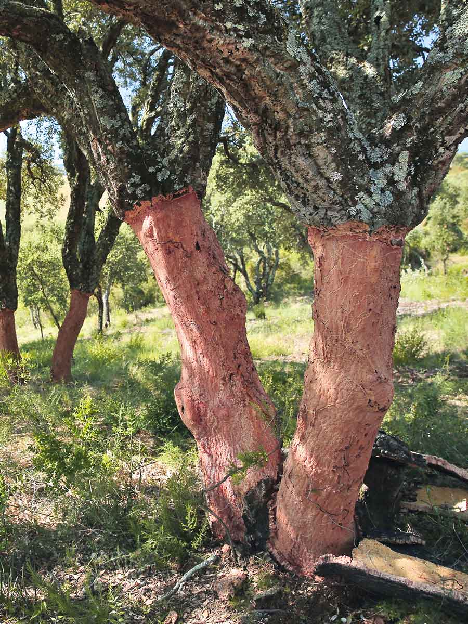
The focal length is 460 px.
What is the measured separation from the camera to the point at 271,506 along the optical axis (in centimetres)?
311

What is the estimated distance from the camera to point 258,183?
9.45 meters

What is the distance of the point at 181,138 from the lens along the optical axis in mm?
3074

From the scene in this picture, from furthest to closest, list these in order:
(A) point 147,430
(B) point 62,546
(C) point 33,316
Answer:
(C) point 33,316
(A) point 147,430
(B) point 62,546

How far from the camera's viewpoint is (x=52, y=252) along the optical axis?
62.7ft

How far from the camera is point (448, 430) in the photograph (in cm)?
447

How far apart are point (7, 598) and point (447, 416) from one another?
4339 millimetres

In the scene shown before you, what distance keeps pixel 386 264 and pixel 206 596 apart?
2248mm

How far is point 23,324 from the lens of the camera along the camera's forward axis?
31984mm

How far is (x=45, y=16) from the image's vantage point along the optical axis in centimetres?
297

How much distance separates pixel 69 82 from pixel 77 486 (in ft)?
9.39

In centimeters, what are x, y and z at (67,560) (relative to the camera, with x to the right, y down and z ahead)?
(-110, 165, 304)

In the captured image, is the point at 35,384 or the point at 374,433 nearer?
the point at 374,433

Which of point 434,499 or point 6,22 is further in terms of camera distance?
point 434,499

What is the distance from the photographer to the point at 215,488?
10.5 ft

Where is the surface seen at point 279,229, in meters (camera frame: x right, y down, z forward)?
(1.97, -3.59, 19.89)

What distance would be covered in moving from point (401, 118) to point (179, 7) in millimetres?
1179

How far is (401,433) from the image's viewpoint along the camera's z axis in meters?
4.47

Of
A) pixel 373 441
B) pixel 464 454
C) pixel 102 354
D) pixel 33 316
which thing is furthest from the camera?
pixel 33 316

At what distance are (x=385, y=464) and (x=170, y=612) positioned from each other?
172cm

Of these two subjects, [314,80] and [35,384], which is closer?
[314,80]

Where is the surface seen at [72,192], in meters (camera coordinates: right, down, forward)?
(-2.55, -1.88, 7.25)

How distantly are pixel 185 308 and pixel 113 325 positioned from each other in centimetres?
1904
